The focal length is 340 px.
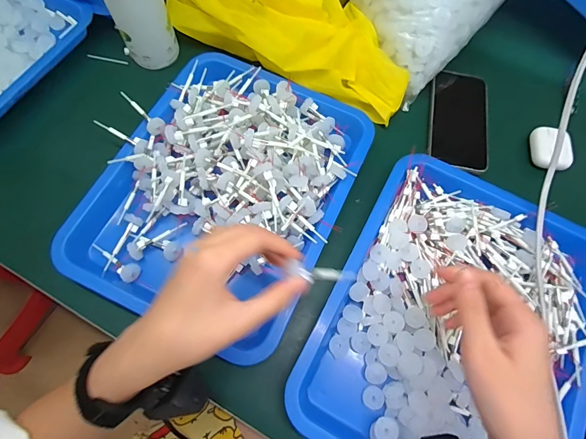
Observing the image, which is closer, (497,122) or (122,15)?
(122,15)

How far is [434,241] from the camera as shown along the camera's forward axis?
1.274ft

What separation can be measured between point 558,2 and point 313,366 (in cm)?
65.5

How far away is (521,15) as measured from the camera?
56.5cm

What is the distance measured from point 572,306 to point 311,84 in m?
0.398

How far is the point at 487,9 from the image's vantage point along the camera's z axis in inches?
17.30

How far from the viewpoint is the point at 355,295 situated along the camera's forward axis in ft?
1.197

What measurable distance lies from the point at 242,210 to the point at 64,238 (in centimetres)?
19.0

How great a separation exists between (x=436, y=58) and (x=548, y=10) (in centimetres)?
27.0

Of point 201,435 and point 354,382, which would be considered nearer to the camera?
point 354,382

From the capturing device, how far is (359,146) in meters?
0.415

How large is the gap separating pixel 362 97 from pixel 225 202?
238 mm

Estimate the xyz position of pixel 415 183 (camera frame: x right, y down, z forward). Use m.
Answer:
(0.145, -0.043, 0.402)

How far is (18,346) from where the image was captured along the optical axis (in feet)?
3.161

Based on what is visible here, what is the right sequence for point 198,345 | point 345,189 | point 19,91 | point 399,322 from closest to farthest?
1. point 198,345
2. point 399,322
3. point 345,189
4. point 19,91

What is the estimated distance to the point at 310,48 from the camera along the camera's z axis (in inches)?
17.35

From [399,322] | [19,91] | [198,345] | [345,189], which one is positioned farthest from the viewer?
[19,91]

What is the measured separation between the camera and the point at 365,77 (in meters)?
0.450

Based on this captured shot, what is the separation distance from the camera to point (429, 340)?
349 mm

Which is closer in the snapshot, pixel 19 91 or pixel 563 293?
pixel 563 293

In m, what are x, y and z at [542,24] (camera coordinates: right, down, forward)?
(0.404, -0.316, 0.552)

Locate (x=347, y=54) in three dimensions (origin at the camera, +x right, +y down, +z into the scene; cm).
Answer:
(7.1, -21.6, 44.7)

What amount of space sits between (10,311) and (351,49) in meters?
1.259
